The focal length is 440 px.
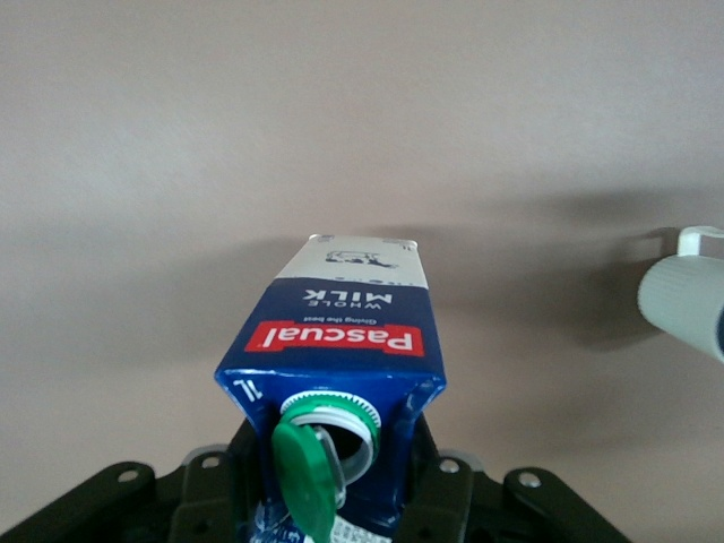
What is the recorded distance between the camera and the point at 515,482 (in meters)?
0.107

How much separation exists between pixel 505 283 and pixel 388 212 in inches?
5.21

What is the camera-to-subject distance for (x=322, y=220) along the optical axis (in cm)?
40.5

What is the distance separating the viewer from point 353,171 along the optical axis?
0.395 meters

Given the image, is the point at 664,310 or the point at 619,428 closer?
the point at 664,310

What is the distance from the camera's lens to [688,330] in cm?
35.9

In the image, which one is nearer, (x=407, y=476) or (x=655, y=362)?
(x=407, y=476)

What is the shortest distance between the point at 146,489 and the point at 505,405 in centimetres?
40.8

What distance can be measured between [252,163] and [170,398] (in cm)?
25.1

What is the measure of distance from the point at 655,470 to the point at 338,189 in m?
0.455

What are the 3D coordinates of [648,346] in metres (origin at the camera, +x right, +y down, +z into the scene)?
(0.287, 0.071, 0.441)

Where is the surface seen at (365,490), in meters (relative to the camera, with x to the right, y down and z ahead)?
(0.000, 0.069, 0.140)

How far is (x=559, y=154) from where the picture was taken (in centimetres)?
39.6

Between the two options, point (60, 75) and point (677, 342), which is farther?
point (677, 342)

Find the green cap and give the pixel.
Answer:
[308, 471]

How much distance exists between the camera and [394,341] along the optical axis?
0.152 m

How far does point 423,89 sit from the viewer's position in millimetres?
381

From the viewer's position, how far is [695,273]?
364 mm

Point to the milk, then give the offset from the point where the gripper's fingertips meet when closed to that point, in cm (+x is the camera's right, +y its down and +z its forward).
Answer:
[339, 328], offset (0.1, -4.3, -0.6)
